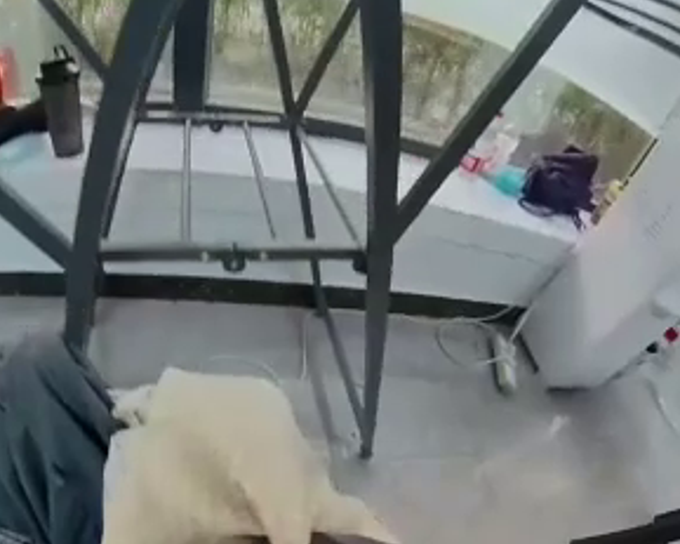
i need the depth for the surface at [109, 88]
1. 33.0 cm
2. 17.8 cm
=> 2
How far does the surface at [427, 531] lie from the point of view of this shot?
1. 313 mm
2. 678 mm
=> 2
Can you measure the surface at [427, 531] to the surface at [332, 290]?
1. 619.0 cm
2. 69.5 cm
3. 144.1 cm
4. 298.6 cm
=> 2
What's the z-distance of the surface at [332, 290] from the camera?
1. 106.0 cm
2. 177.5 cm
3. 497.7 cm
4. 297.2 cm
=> 1
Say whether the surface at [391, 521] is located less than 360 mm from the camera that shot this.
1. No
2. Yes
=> 1
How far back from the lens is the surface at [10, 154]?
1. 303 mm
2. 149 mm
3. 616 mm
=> 3
